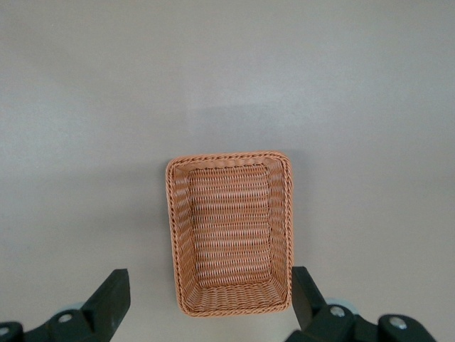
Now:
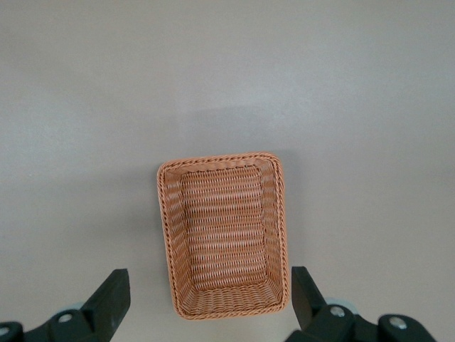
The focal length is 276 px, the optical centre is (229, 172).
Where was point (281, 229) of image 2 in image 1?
[288, 228]
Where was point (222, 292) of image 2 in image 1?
[226, 290]
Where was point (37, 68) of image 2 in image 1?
[47, 60]
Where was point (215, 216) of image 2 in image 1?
[221, 214]
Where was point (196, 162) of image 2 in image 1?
[205, 159]
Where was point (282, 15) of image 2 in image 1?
[296, 14]
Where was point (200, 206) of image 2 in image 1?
[207, 204]
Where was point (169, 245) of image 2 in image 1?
[175, 241]
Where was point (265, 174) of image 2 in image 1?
[274, 173]
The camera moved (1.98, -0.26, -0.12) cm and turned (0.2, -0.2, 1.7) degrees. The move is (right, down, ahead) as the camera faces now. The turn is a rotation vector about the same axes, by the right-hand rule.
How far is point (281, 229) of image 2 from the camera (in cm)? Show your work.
In image 1: (288, 228)
Lens distortion: small
With the camera's turn undone = (288, 228) rotated by (-0.2, 0.2, -1.7) degrees = (291, 227)
Shift in x = 291 − 281 = 10 px
Pixels from centre = 291 − 229 = 62 px
Depth = (focal length × move right − pixels from centre × move ahead) / shift = (276 × 1.98 − 62 × (-0.12)) / 10 = (546.48 − (-7.44)) / 10 = 553.92 / 10 = 55.4 cm
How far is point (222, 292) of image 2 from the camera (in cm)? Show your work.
In image 1: (226, 290)
Lens distortion: small
With the camera's turn undone = (226, 290) rotated by (-0.2, 0.2, -1.7) degrees = (230, 291)
Shift in x = 230 − 222 = 8 px, too small to triangulate
Depth by eye ≈ 61.0 cm
